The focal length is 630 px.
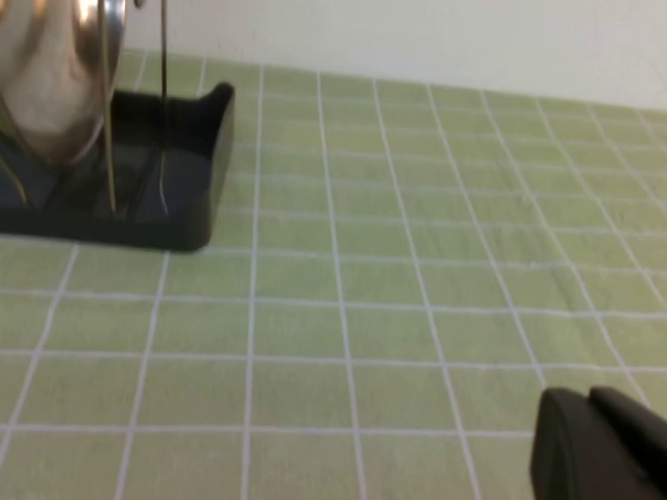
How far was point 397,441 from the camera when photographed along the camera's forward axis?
0.298 meters

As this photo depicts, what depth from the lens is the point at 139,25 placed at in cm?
55.4

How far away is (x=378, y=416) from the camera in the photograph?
307 mm

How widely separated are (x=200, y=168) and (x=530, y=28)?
12.62 inches

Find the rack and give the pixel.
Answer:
(189, 199)

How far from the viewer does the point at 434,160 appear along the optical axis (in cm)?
49.9

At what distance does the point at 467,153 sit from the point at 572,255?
130mm

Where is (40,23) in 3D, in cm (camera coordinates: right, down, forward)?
(-15.1, -12.5, 33.0)

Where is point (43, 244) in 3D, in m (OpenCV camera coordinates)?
(-0.162, -0.011, 0.359)

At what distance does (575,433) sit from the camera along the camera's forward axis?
3.74 inches

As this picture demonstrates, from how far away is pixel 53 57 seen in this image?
342 millimetres

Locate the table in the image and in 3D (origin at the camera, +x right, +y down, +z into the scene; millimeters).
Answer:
(365, 314), at (19, 29, 358)

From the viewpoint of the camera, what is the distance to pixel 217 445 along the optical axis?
28.2cm

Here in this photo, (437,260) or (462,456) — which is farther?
(437,260)

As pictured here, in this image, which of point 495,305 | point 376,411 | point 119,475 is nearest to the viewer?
point 119,475

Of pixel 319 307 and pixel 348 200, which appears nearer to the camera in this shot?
pixel 319 307

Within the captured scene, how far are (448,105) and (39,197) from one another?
0.354 metres

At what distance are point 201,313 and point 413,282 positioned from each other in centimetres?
12.9

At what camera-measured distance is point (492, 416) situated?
0.318 m
